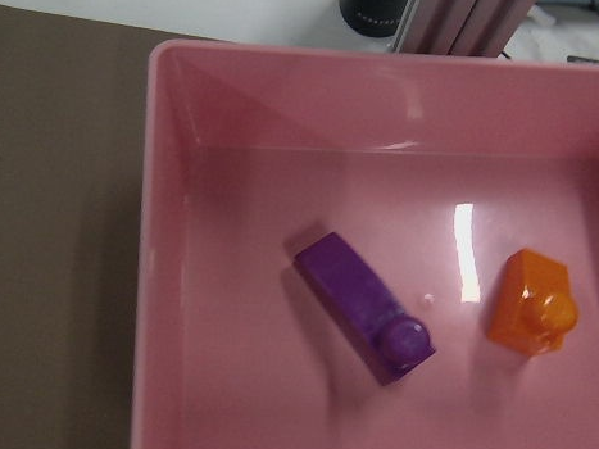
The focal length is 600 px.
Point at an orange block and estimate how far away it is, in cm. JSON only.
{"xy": [536, 309], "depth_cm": 34.2}
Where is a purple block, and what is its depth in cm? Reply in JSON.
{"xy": [352, 290], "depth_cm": 34.5}
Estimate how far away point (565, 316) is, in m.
0.333
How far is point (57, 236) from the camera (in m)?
0.371
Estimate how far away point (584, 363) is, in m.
0.383
